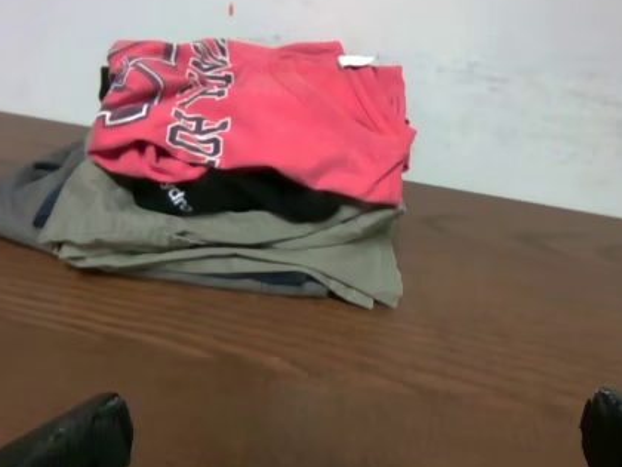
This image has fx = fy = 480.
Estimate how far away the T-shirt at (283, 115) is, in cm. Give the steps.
True size ≈ 23.0 cm
Edge pixels: (104, 98), (411, 128)
Size in pixels = √((411 − 104)² + (128 − 98)²) = 308 px
Distance = focal length × true size ÷ size in pixels = 480 × 23.0 ÷ 308 = 35.8 cm
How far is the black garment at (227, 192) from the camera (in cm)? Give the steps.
True size ≈ 17.3 cm
Edge pixels: (121, 186), (352, 199)
Size in pixels = √((352 − 121)² + (199 − 186)²) = 231 px
Distance = focal length × true size ÷ size in pixels = 480 × 17.3 ÷ 231 = 35.9 cm
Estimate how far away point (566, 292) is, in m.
0.461
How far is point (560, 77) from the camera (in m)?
0.556
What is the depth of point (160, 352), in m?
0.321
